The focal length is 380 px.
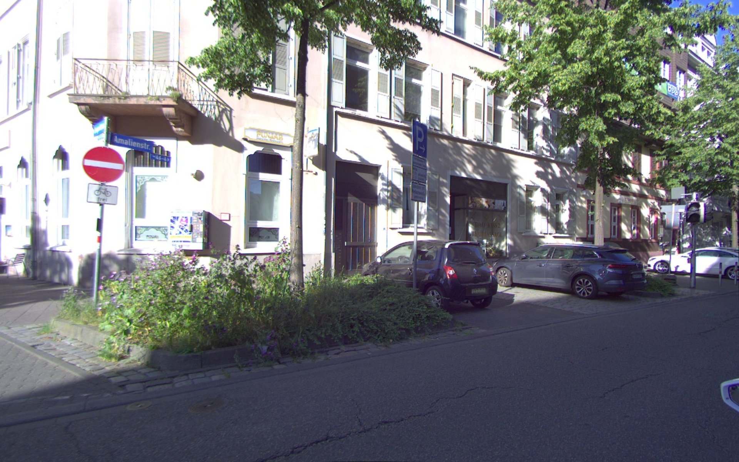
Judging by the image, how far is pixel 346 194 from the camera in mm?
13384

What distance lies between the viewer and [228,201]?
430 inches

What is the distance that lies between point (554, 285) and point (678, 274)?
30.8ft

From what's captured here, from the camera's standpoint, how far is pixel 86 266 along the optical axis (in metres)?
10.5

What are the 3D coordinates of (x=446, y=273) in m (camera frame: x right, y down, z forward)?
(1.49, 0.77, 7.61)

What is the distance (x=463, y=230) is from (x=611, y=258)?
22.3 feet

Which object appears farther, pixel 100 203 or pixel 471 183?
pixel 471 183

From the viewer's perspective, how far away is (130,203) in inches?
423

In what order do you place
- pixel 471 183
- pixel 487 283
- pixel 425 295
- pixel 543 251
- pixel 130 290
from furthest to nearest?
pixel 471 183, pixel 543 251, pixel 487 283, pixel 425 295, pixel 130 290

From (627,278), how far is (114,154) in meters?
11.9

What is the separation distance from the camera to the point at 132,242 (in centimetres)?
1056

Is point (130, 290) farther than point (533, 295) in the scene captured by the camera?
No

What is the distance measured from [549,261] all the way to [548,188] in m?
9.76

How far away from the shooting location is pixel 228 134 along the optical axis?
10.9m

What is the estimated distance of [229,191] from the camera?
10.9 meters

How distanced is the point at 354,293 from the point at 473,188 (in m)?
11.5

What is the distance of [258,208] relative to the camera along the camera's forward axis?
464 inches

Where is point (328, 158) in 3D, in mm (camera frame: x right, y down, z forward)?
(-1471, -2420, 12621)

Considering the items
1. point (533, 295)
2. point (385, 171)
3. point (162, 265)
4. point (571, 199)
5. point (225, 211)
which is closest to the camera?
point (162, 265)

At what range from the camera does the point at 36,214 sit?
40.5 ft

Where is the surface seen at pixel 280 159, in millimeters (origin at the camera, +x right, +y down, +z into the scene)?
(-2877, -2247, 11903)

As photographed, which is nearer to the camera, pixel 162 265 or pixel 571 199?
pixel 162 265

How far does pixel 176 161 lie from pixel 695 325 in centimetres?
1253
